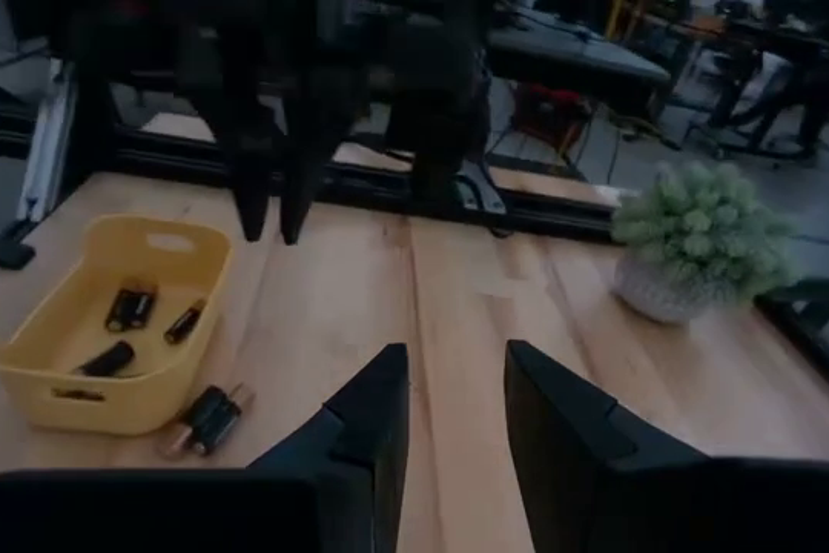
Before grasping the yellow bin located at [168, 252], should you move the gripper right? Yes or no?
Answer:
no
How far does the Duracell battery located at [174, 332] sit from the gripper fingertips?
Answer:
Right now, the Duracell battery located at [174, 332] is 29.3 centimetres from the gripper tips.
